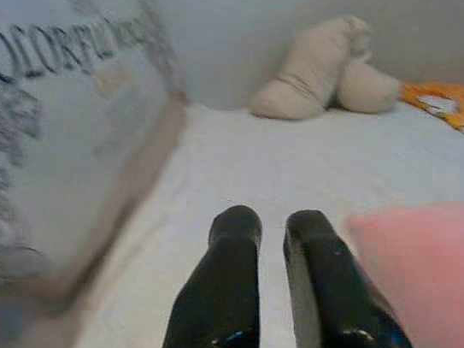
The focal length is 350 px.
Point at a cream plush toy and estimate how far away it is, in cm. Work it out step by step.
Position in the image: (327, 65)
Edge pixels: (318, 24), (326, 106)
Size in the image = sqrt((326 - 318)**2 + (106 - 24)**2) = 82 px
Real size ~ 24.4 cm
Distance = focal length * real size / size in the image = 350 * 24.4 / 82 = 104.1 cm
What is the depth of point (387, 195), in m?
0.63
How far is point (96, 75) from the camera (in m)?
0.58
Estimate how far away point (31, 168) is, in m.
0.38
